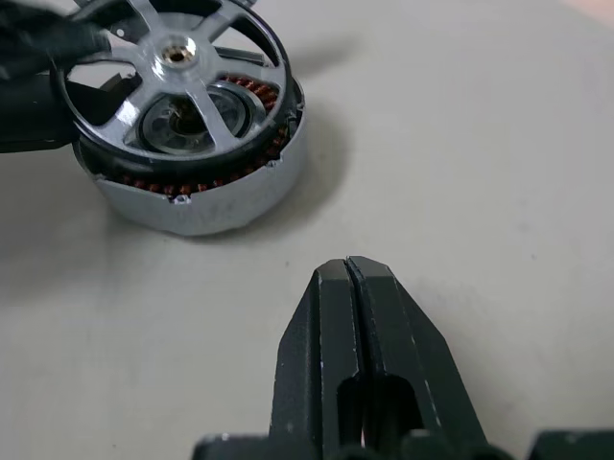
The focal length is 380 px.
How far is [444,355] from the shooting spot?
0.212 feet

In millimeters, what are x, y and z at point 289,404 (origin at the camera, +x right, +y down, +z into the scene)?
(-2, 27, 58)

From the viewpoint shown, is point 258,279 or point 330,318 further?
point 258,279

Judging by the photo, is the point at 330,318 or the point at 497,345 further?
the point at 497,345

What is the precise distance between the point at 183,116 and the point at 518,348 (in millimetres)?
147

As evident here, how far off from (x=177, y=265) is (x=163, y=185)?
0.033 m

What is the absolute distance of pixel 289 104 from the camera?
148mm

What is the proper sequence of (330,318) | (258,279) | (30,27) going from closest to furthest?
(330,318), (30,27), (258,279)

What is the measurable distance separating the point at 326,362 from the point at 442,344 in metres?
0.022

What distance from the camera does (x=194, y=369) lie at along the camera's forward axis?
12.5 centimetres

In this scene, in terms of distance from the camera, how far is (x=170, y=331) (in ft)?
0.437

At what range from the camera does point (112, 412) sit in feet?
0.391

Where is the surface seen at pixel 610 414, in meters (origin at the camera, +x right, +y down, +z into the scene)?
(0.096, 0.058, 0.115)

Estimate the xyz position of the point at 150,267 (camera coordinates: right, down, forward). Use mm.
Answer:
(-59, 16, 148)

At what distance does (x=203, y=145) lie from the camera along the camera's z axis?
14.0cm

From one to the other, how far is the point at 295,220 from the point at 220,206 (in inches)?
1.37

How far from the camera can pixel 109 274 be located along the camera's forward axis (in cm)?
14.9

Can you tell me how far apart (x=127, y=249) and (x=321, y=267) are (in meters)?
0.100

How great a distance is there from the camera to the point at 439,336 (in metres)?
0.068

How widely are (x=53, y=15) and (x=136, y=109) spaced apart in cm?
3.4

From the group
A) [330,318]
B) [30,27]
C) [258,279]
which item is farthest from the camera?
[258,279]

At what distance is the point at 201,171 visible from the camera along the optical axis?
133 mm

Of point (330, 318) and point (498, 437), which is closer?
point (330, 318)
